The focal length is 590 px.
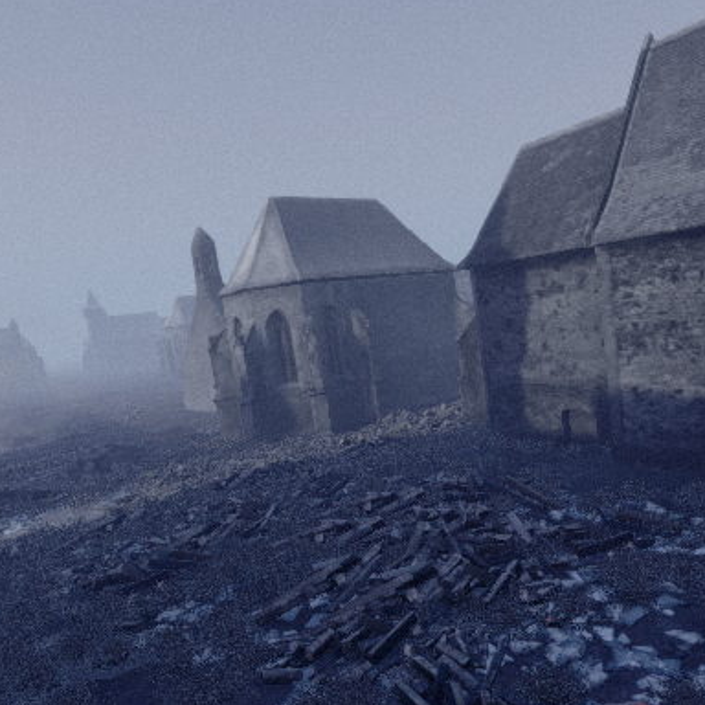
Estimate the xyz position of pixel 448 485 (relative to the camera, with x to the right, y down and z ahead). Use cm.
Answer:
(282, 383, 1651)

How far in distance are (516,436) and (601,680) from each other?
48.3 ft

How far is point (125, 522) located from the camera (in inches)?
739

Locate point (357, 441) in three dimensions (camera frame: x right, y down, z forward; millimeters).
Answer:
(298, 3753, 24627)

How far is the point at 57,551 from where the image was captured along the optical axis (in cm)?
1754

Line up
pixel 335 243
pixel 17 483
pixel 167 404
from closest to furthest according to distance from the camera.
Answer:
pixel 17 483, pixel 335 243, pixel 167 404

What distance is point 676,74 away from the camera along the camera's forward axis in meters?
17.4

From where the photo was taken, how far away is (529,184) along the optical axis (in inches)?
878

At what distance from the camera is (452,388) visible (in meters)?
33.6

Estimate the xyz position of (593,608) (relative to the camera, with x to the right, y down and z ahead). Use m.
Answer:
(4.30, 4.56, 9.82)

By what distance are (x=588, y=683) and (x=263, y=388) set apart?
22856mm

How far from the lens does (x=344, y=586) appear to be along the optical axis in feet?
39.4

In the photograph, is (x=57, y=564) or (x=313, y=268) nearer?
(x=57, y=564)

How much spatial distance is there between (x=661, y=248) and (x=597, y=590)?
10029 mm

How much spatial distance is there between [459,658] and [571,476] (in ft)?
32.8

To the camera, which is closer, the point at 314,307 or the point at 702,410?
the point at 702,410

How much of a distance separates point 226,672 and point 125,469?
19.3 m

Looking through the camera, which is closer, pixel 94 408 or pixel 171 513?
pixel 171 513

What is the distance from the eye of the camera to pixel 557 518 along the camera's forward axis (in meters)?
14.0

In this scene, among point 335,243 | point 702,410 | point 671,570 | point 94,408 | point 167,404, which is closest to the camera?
point 671,570

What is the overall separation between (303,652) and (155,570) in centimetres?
620

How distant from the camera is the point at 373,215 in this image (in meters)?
34.0

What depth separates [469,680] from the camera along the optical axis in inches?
319
